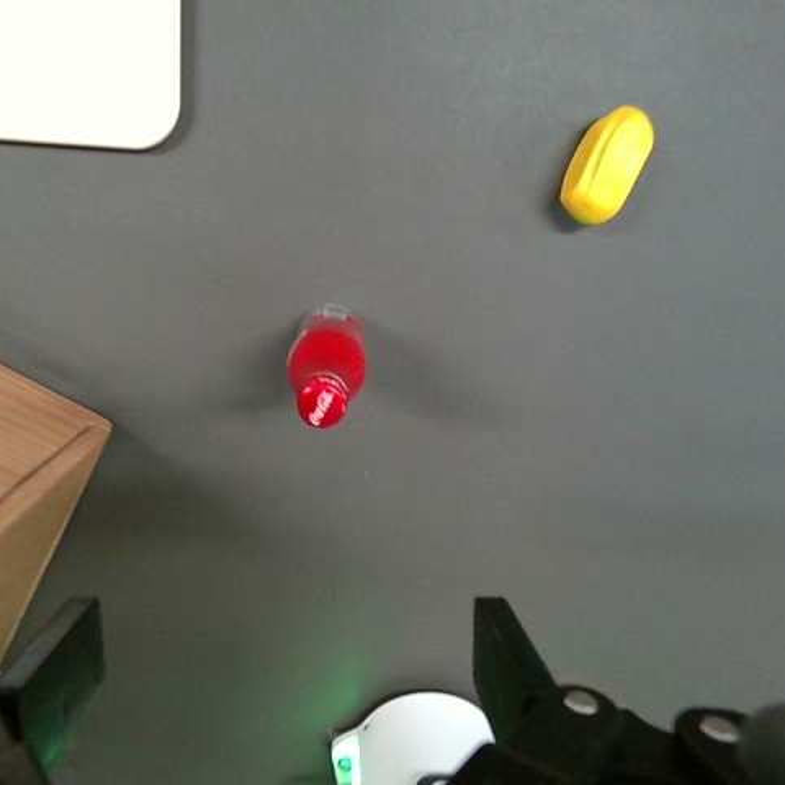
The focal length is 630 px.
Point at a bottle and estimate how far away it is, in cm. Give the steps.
Position in the image: (324, 360)
Endpoints: (288, 366), (365, 366)
Size in the image = 365 - 288 = 77 px
Actual size ≈ 4.9 cm
Depth = focal length * actual size / size in the image = 630 * 4.9 / 77 = 40.1 cm
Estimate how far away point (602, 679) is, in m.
0.61
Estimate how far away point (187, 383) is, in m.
0.53
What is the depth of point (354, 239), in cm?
49.1
